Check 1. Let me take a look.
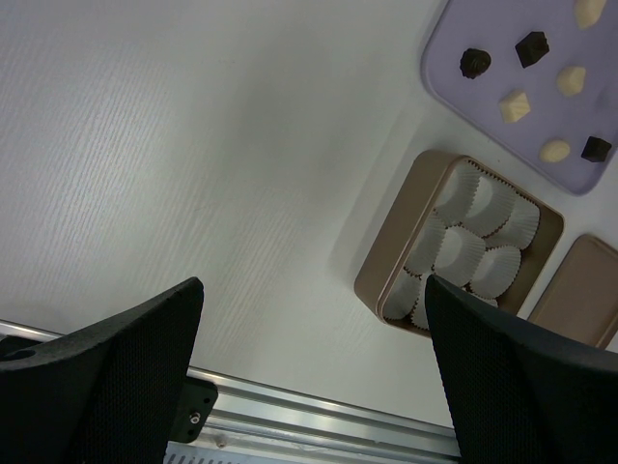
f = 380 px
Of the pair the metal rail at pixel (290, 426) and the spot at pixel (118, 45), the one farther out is the metal rail at pixel (290, 426).
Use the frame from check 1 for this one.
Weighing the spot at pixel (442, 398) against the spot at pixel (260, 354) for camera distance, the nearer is the spot at pixel (260, 354).
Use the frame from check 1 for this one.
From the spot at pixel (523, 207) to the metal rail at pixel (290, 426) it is 14.9 in.
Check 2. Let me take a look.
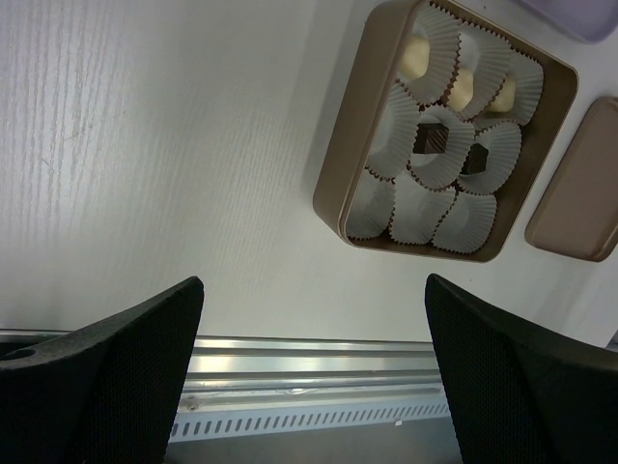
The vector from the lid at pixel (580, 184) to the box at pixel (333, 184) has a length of 13.7 in.
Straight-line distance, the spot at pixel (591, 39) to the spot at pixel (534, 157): 5.4 in.
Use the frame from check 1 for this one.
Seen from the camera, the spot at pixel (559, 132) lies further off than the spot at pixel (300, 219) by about 2.9 in.
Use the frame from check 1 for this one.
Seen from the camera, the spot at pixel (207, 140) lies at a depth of 13.0 in.
